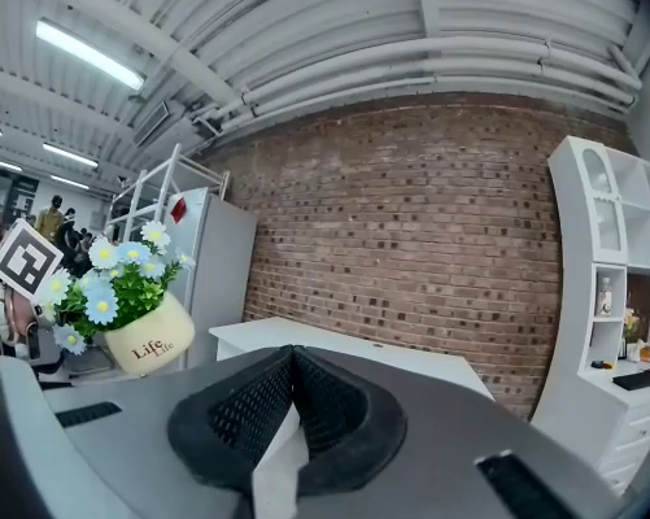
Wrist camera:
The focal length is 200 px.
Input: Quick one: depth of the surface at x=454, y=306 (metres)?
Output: 1.02m
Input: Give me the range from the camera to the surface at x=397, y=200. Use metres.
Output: 1.21m
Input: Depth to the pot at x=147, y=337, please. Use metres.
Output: 0.17m
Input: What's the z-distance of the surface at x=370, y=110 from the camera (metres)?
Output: 1.34m
